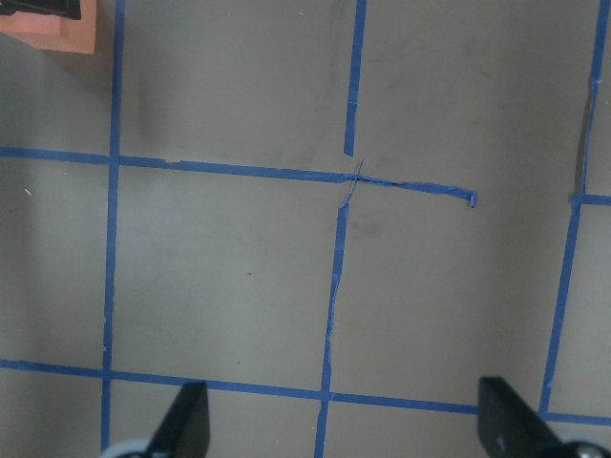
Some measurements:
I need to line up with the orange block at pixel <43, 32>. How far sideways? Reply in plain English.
I need to move sideways to line up with the orange block at pixel <43, 32>, and the move is 251mm to the left.
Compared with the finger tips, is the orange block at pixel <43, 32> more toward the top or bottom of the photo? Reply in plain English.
The orange block at pixel <43, 32> is nearer the top of the photo than the finger tips.
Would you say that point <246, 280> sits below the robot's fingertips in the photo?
No.
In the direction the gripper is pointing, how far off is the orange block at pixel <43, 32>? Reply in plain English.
Projected onto the approach axis, the distance from the fingertips to the orange block at pixel <43, 32> comes to 254mm.
